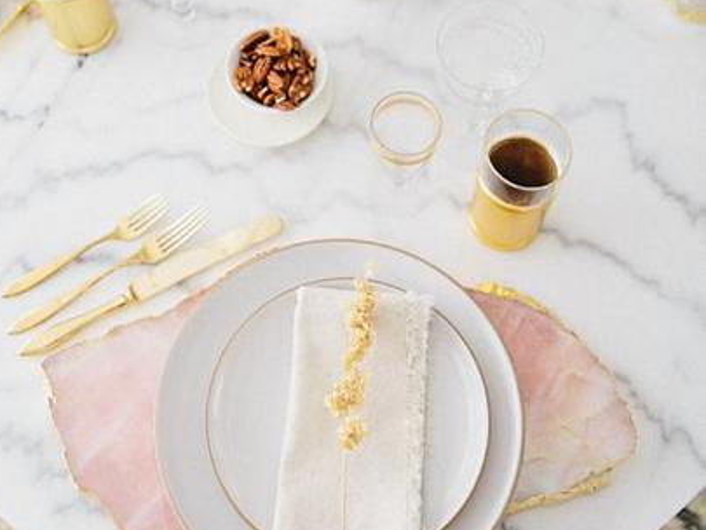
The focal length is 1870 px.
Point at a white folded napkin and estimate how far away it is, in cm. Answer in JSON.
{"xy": [377, 450], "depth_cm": 130.2}
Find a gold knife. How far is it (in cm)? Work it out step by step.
Pixel: (161, 281)
Edge pixels: (21, 354), (279, 218)
Apparent size = sqrt((279 - 21)^2 + (354 - 218)^2) = 292 px
True size: about 22.2 cm
Depth = focal length * true size / apparent size = 1870 * 22.2 / 292 = 142.2 cm
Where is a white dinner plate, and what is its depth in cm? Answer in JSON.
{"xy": [194, 428], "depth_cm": 133.7}
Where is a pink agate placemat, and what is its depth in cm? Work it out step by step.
Pixel: (128, 426)
Edge pixels: (65, 447), (624, 405)
Apparent size = sqrt((624 - 65)^2 + (447 - 405)^2) = 561 px
True size: about 40.6 cm
Depth = focal length * true size / apparent size = 1870 * 40.6 / 561 = 135.3 cm
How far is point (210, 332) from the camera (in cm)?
137.3
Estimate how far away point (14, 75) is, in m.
1.541
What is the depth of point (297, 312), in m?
1.354
